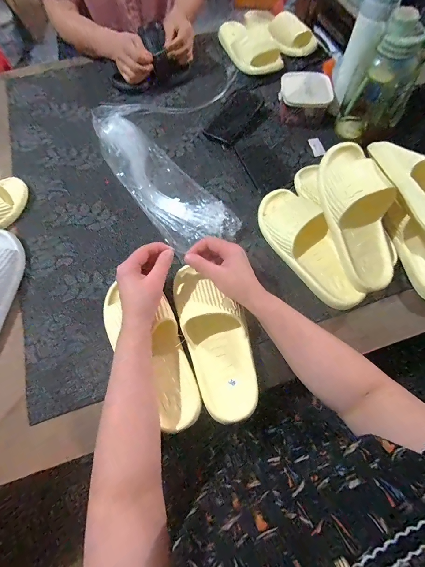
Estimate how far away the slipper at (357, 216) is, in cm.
46.1
